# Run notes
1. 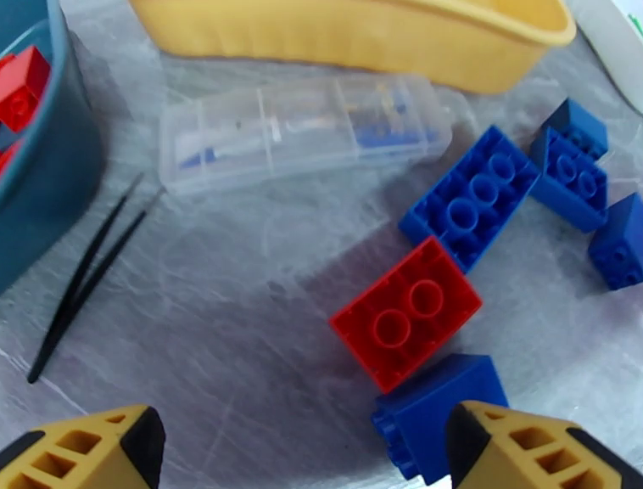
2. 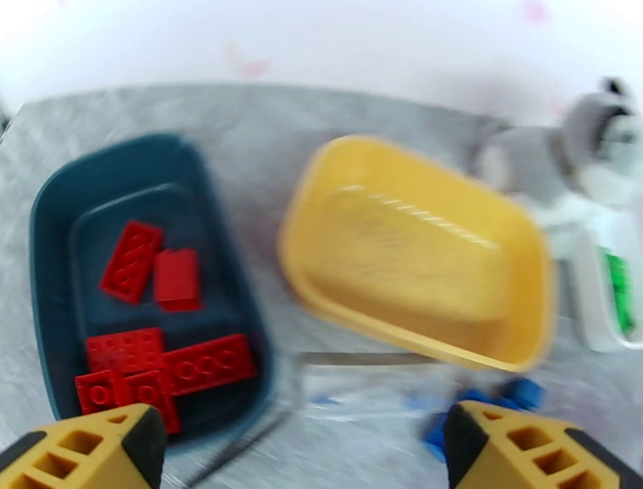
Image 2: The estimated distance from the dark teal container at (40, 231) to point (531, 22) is 0.571 m.
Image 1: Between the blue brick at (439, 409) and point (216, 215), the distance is 0.113 m.
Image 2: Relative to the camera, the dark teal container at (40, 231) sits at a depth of 0.220 m.
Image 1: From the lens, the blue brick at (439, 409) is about 0.100 m away.
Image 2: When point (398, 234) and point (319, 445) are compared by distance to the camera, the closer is point (319, 445).
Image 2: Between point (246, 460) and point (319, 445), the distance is 0.059 m.
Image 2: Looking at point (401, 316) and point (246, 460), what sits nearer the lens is point (246, 460).
